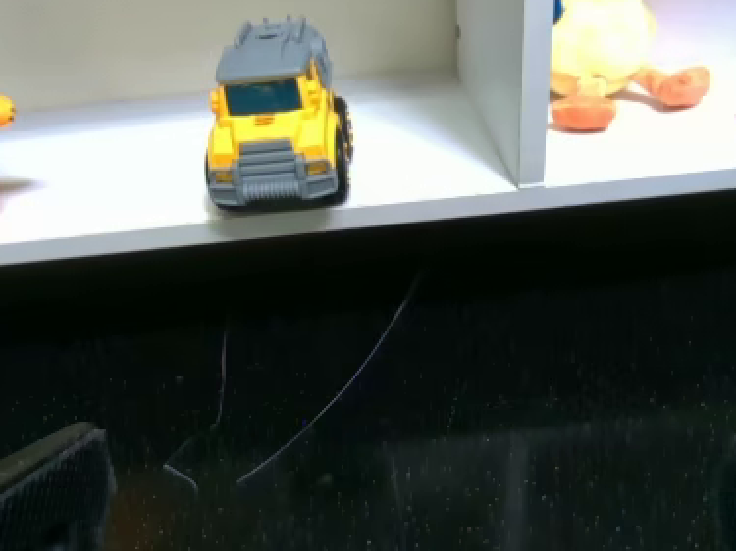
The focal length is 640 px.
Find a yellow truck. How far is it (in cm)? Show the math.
Position in the image: (281, 138)
Opposite edges: (279, 22), (279, 204)
Size in the image = 204 - 22 = 182 px
True size ~ 7.7 cm
Distance = focal length * true size / size in the image = 640 * 7.7 / 182 = 27.1 cm
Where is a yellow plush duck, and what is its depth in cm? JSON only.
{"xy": [605, 22], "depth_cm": 33.3}
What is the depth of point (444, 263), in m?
0.423
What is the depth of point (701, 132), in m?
0.318
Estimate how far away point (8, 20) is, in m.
0.417
